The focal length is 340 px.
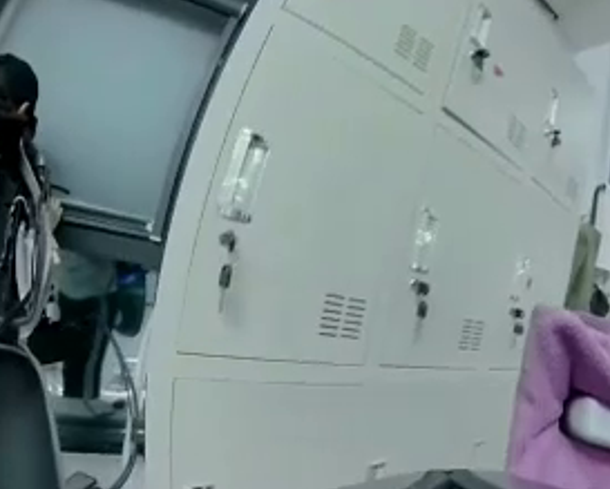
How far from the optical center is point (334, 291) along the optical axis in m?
0.490

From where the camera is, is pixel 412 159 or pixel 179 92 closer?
pixel 412 159

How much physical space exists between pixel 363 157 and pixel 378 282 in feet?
0.626

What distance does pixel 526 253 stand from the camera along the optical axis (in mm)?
665

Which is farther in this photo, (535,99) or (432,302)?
(535,99)

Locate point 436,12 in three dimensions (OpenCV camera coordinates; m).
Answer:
(0.201, -0.440, 0.551)

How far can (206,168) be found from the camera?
432mm

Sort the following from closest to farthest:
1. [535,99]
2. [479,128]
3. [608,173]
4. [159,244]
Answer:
[479,128]
[535,99]
[159,244]
[608,173]

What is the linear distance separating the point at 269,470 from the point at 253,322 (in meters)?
0.221

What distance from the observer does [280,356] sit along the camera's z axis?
1.509 ft

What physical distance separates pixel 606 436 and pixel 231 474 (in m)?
0.478

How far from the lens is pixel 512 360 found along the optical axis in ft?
2.157

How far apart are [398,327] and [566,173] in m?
0.666

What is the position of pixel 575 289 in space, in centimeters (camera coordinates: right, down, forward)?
(113.3, 15.8, 111.6)

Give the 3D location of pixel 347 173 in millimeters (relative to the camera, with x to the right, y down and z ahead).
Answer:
(57, -103, 497)

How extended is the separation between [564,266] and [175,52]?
139.6 centimetres

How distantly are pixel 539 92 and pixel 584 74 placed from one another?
319 millimetres

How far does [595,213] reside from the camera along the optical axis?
121.9 cm

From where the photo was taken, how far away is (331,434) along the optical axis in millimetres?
485

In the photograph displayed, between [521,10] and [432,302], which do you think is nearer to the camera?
[432,302]

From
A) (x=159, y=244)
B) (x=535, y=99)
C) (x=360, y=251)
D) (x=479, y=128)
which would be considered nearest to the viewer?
(x=360, y=251)

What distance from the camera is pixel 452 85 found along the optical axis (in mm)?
567

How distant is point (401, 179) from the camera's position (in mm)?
531
